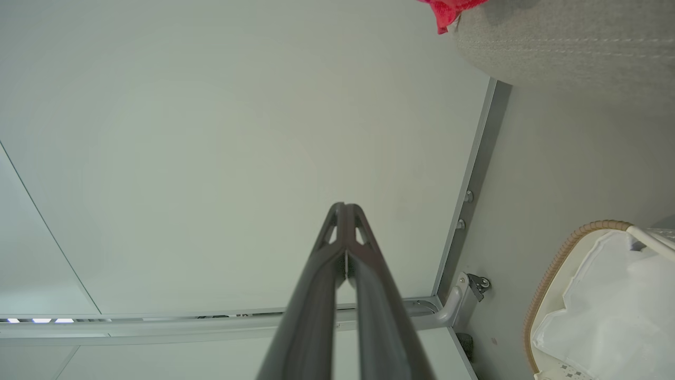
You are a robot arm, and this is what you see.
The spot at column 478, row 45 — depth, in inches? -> 10.5 inches, roughly.
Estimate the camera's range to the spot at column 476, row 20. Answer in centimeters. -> About 24.6 centimeters from the camera.
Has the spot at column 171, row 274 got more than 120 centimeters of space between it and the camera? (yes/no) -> no
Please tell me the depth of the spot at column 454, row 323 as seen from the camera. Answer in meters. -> About 0.872 meters.
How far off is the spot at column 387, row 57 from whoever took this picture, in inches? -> Maybe 22.4 inches.
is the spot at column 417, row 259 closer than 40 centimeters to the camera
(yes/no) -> no
